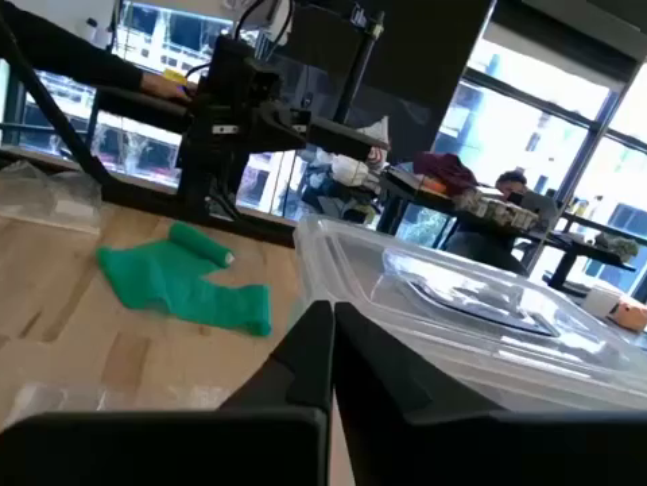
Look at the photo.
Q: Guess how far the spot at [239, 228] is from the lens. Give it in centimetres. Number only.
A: 75.1
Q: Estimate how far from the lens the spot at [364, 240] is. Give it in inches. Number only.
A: 13.8
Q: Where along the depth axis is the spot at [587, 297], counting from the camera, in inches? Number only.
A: 170.5
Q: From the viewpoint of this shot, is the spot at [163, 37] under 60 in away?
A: No
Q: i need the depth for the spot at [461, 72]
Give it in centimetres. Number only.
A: 355.2
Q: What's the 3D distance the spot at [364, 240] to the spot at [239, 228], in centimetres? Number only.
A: 44.0
